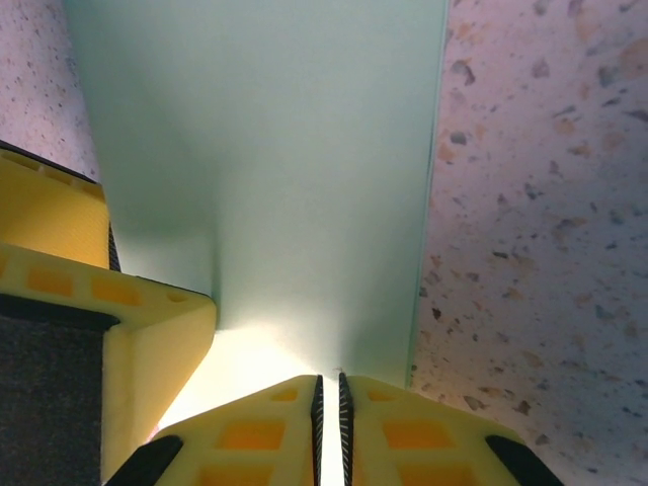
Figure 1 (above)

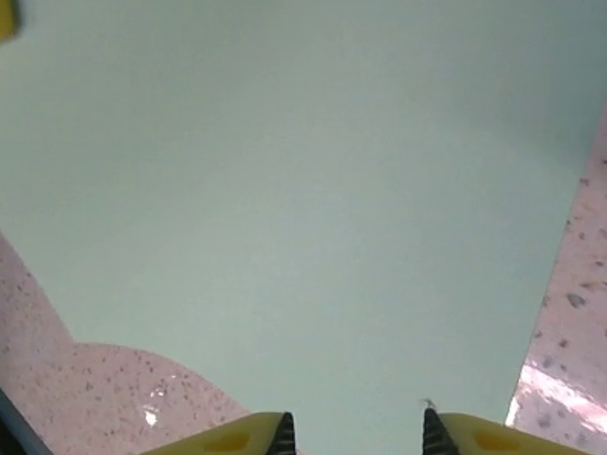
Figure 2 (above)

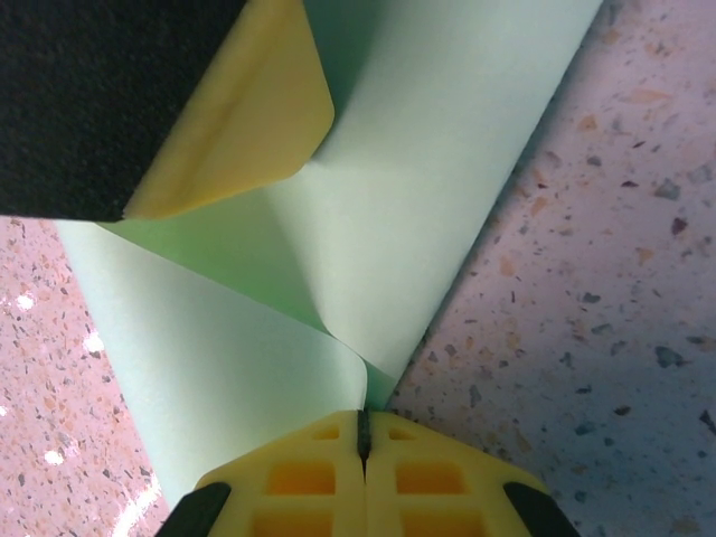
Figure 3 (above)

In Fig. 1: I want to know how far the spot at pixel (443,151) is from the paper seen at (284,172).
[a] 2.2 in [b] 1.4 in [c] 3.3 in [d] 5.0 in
[b]
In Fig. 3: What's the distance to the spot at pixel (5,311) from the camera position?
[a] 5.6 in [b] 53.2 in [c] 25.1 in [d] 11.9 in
[a]
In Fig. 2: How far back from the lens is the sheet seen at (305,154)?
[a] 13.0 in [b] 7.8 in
[b]
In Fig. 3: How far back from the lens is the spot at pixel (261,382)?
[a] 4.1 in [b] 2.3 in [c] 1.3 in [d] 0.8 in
[a]
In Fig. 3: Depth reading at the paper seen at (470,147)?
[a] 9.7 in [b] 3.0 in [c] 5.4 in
[b]
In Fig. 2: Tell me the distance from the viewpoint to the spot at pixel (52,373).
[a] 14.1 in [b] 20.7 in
[a]
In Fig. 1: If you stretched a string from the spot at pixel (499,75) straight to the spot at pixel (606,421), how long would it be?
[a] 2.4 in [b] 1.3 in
[a]
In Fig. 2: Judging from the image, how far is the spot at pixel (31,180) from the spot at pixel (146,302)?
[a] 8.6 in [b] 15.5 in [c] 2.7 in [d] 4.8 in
[d]
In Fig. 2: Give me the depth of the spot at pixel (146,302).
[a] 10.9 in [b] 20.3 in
[a]
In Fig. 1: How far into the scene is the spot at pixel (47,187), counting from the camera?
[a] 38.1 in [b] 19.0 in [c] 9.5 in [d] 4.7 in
[d]
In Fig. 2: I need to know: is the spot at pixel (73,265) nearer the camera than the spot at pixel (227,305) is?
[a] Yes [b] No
[b]
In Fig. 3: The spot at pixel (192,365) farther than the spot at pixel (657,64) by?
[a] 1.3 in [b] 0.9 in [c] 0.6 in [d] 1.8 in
[d]
